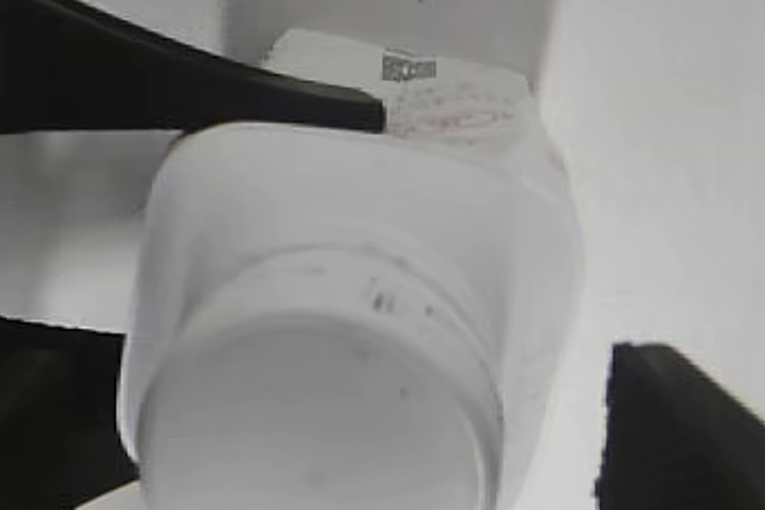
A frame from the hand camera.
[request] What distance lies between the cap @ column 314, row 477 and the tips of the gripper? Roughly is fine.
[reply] 1 cm.
